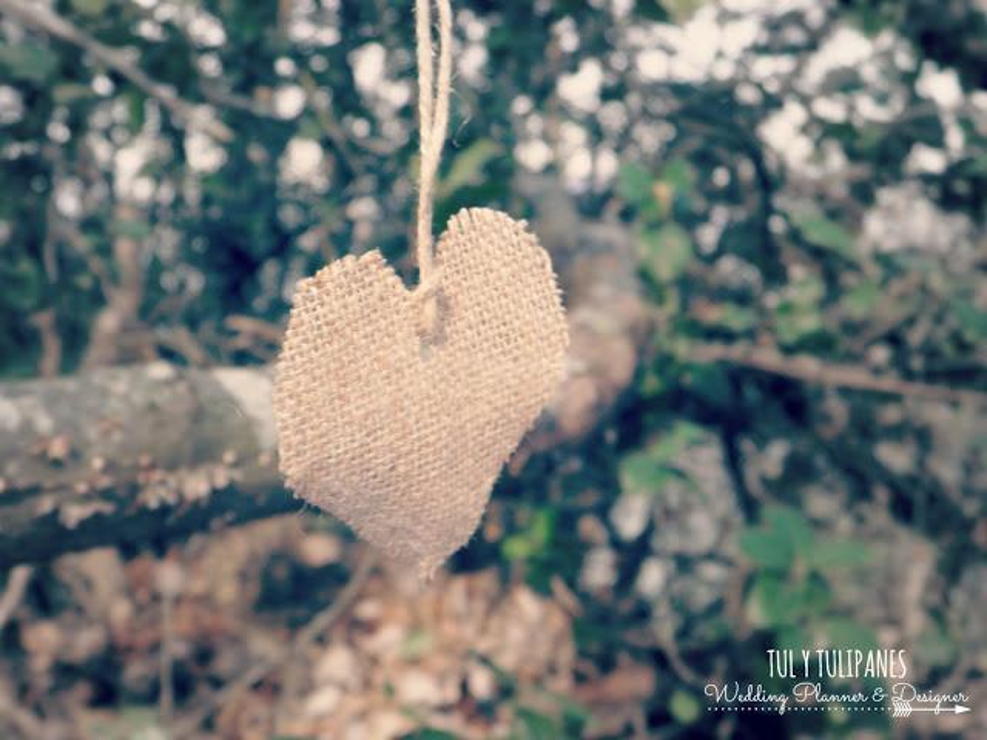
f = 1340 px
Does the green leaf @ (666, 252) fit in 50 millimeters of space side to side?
yes

